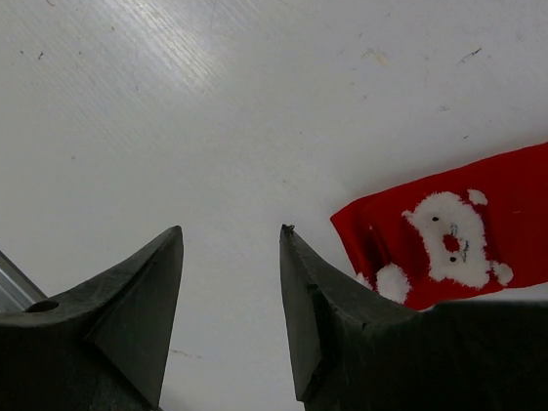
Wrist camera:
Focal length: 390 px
What lateral offset separates the red sock seen at (457, 233) from the gripper's fingertips?
Right: 0.128 m
Along the approach axis only, how far from the fingertips to the red sock seen at (457, 233)?
~0.040 m
